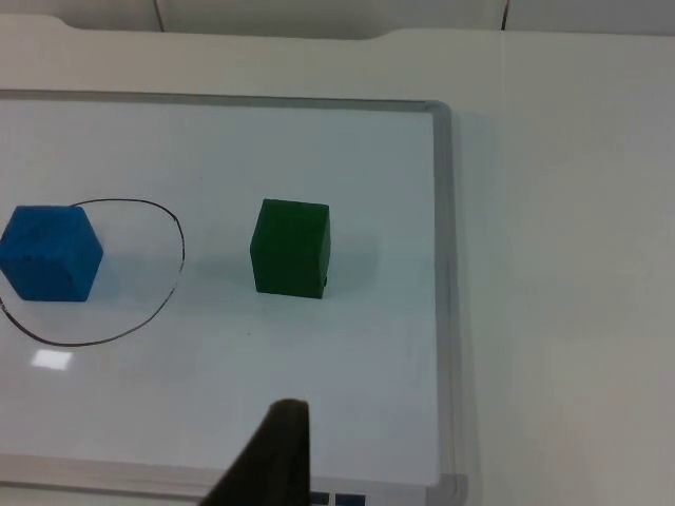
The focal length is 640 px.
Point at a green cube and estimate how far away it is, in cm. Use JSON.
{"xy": [292, 250], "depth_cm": 43.7}
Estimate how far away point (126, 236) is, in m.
0.520
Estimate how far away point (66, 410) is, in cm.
42.3
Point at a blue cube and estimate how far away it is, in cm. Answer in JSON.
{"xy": [49, 254], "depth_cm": 43.8}
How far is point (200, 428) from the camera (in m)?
0.409
